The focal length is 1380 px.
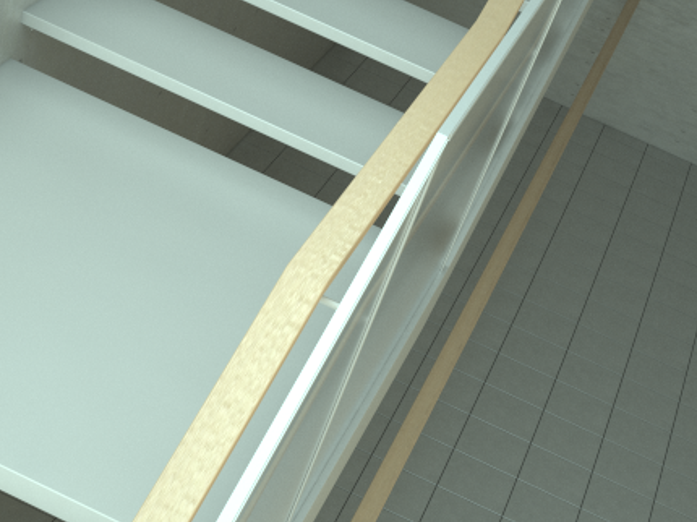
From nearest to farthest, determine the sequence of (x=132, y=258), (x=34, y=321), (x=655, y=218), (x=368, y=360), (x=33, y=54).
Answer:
(x=368, y=360), (x=34, y=321), (x=132, y=258), (x=33, y=54), (x=655, y=218)

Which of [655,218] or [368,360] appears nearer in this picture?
[368,360]

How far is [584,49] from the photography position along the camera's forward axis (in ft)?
33.5

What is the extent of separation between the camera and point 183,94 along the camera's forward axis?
15.1 ft

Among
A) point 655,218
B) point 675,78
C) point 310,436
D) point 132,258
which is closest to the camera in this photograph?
point 310,436

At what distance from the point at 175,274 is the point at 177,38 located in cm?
118

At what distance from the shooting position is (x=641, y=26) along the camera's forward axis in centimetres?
1005

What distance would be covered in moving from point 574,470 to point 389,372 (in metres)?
3.12

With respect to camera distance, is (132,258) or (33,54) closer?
(132,258)

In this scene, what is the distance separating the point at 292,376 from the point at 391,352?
0.28 metres

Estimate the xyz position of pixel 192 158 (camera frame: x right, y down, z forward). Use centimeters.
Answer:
(-49, -31, 453)

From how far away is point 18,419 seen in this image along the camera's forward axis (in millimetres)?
3202

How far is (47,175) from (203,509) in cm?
140

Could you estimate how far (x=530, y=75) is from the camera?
4.24m

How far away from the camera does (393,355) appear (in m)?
3.83

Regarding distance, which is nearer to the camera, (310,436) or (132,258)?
(310,436)

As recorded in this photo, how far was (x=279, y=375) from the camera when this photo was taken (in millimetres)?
3699

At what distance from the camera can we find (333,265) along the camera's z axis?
262 centimetres

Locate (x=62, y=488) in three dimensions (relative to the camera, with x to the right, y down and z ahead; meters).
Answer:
(-0.64, 0.49, 3.05)

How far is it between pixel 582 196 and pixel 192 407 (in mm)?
6122

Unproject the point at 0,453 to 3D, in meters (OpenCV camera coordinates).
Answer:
(-0.78, 0.41, 3.08)

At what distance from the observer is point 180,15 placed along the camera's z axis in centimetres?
502

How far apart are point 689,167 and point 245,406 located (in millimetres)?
8281
